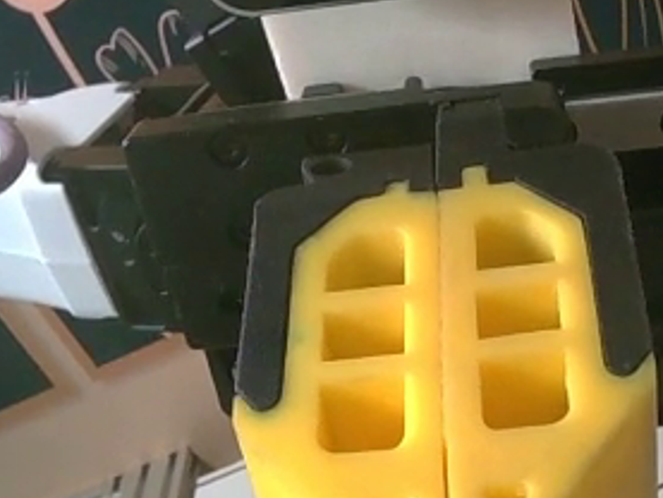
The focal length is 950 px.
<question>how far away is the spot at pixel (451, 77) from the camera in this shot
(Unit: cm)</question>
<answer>Approximately 16.7 cm.</answer>
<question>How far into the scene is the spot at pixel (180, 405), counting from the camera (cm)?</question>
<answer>Approximately 86.8 cm.</answer>
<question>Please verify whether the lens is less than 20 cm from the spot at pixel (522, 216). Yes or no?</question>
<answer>Yes.</answer>
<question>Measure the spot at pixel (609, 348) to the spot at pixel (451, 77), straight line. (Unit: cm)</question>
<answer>Approximately 7.6 cm.</answer>
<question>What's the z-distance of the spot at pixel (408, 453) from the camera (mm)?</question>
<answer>Approximately 100 mm.</answer>
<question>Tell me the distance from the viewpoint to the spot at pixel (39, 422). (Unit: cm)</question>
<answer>Approximately 87.5 cm.</answer>
